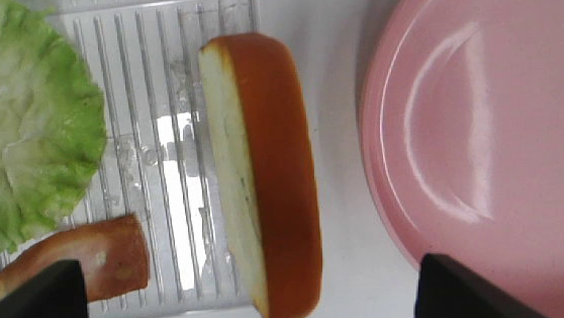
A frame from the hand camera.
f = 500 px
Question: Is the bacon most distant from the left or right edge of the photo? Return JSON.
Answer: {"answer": "right"}

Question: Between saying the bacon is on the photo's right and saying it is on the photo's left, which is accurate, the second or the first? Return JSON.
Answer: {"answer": "the second"}

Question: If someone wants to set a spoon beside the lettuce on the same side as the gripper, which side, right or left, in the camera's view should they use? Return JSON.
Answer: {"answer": "right"}

